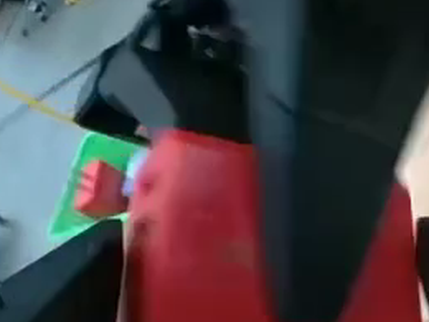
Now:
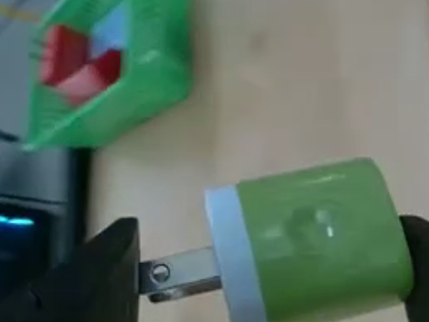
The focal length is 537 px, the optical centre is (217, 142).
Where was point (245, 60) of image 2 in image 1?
hidden
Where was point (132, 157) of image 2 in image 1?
hidden
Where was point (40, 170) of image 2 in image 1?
[20, 259]
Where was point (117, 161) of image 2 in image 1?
hidden
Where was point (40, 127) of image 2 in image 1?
[70, 227]
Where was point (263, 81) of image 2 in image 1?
hidden
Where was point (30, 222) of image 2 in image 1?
out of view
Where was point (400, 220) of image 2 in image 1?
on the gripper
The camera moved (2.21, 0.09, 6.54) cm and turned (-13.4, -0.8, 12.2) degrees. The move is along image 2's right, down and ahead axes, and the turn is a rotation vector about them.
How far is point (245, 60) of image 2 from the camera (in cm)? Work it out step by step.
Match in image 1: hidden, so can't triangulate
Depth ≈ 32.2 cm
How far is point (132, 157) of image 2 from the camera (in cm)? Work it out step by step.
Match in image 1: hidden, so can't triangulate
Depth ≈ 39.9 cm
